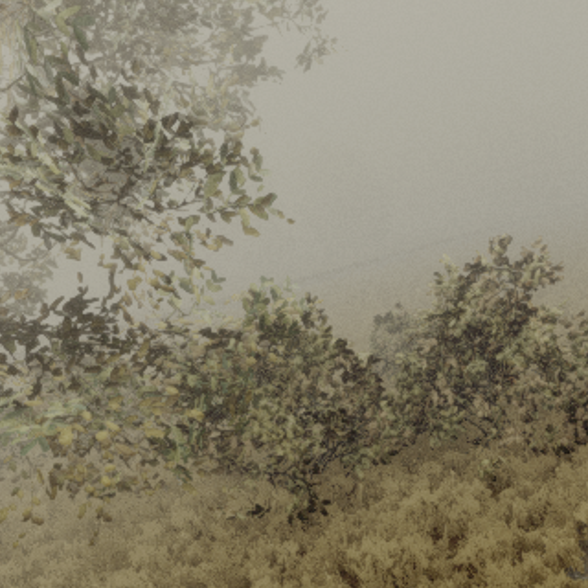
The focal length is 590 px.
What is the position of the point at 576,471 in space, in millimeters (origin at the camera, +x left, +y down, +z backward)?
(-4455, 2804, -8505)

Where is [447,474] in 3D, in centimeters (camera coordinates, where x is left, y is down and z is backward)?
(-270, 316, -976)

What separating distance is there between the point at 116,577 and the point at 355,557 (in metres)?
3.36

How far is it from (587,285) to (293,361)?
1708 cm

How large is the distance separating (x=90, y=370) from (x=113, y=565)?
151 inches

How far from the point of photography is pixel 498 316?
30.0ft

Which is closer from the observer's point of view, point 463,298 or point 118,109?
point 118,109

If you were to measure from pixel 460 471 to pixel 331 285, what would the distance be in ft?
96.7

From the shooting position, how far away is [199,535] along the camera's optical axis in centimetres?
1038

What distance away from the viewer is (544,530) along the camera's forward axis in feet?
24.0

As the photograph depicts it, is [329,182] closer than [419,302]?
No

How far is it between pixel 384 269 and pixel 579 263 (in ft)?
62.0

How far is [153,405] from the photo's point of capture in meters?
7.95

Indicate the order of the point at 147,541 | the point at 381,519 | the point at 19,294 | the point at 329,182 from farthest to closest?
the point at 329,182 → the point at 147,541 → the point at 381,519 → the point at 19,294

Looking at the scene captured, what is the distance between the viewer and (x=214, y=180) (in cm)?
645

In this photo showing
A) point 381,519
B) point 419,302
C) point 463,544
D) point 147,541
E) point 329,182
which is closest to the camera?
point 463,544

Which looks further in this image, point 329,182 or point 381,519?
point 329,182

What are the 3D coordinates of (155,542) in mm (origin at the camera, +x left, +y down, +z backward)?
(2104, 3988, -9754)

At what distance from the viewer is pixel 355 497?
10205mm

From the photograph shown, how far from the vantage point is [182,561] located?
9651 millimetres
